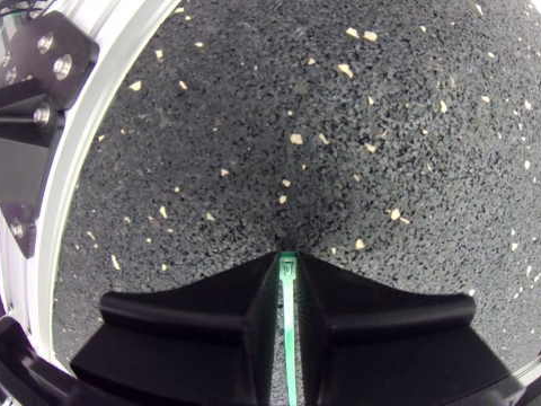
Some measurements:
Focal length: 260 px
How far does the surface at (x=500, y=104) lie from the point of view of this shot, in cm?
8.7 centimeters.

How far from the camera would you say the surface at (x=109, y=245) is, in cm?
13.7 centimeters.

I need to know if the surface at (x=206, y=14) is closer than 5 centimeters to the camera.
No.

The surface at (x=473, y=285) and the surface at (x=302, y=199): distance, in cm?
11.5 centimeters.

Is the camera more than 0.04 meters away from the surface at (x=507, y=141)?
Yes.

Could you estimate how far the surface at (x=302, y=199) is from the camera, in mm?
114 millimeters.

